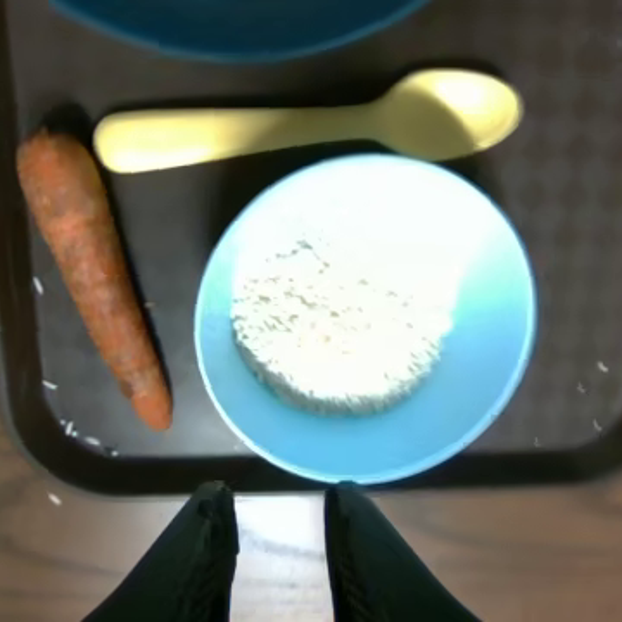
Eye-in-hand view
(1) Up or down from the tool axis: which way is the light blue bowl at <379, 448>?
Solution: down
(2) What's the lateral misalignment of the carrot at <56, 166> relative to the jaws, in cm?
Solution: 7.5 left
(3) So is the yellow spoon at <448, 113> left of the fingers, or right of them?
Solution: right
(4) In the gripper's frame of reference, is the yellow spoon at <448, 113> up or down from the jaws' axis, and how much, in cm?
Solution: 4.7 up
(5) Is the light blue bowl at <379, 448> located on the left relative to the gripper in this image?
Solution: no
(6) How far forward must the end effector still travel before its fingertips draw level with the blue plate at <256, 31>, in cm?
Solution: 13.2
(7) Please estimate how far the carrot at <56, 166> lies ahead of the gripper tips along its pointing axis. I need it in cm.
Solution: 12.5
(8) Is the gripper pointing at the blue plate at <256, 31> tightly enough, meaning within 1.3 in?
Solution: no
